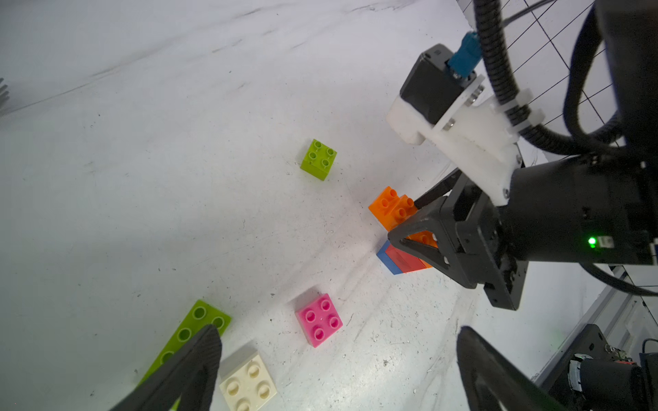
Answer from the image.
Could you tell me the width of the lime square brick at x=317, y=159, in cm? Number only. 3.2
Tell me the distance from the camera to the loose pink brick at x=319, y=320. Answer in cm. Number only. 20.5
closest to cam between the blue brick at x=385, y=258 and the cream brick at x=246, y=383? cream brick
